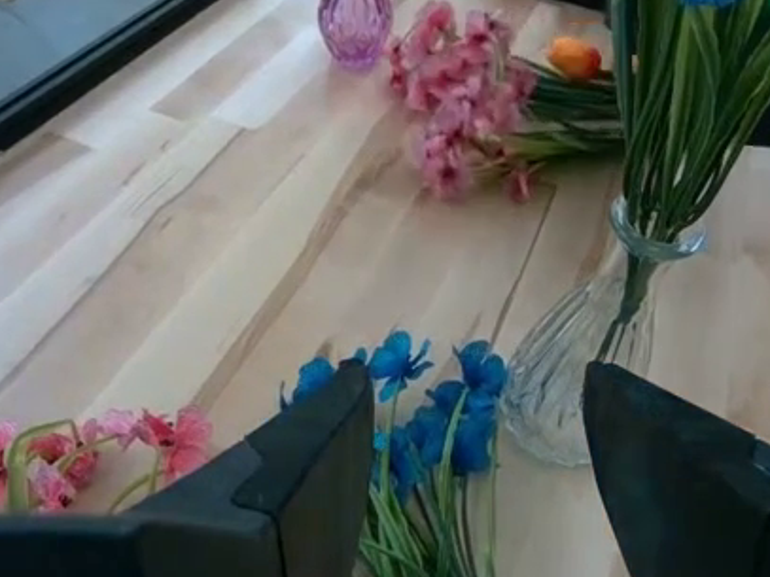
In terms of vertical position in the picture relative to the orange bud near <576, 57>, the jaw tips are further down.
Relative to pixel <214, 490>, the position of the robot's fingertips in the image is higher.
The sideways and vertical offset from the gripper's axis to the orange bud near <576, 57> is 10.8 centimetres to the right and 5.6 centimetres up.
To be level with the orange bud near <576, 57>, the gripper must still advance 42.1 centimetres.
